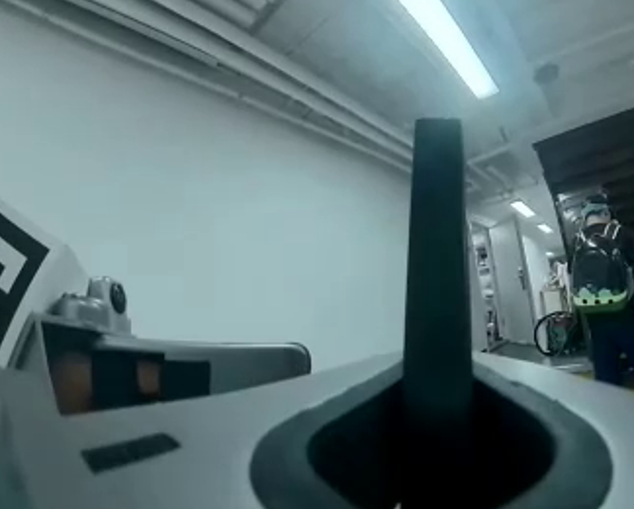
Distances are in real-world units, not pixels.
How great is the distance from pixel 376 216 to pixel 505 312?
2.911 metres

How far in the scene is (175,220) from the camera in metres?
1.649

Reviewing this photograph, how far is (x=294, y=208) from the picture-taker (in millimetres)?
2105

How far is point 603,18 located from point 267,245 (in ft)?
9.284

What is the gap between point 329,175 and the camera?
7.797ft

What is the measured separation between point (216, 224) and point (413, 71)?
1.772 m

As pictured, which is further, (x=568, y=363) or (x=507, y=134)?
(x=507, y=134)

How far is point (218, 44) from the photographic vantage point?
5.160ft

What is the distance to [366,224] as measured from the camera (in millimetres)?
2504

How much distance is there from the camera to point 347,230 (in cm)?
236.1

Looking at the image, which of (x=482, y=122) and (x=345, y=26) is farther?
(x=482, y=122)

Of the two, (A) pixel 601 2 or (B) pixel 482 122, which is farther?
(B) pixel 482 122

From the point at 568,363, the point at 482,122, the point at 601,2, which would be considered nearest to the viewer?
the point at 601,2

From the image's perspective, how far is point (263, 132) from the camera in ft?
6.800

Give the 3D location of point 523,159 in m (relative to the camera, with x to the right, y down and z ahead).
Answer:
(2.438, -1.147, 2.846)

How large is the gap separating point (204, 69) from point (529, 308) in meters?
4.524

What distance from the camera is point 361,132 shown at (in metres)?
2.261

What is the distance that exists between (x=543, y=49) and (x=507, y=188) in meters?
2.450

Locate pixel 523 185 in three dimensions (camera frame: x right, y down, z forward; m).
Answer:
(2.871, -0.964, 3.403)

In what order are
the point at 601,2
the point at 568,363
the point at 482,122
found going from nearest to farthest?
the point at 601,2 < the point at 568,363 < the point at 482,122

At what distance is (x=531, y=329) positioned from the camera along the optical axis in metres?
3.403

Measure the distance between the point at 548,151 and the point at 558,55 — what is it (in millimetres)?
1565

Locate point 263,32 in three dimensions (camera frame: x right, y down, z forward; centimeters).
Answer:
(-47.1, -144.3, 176.8)
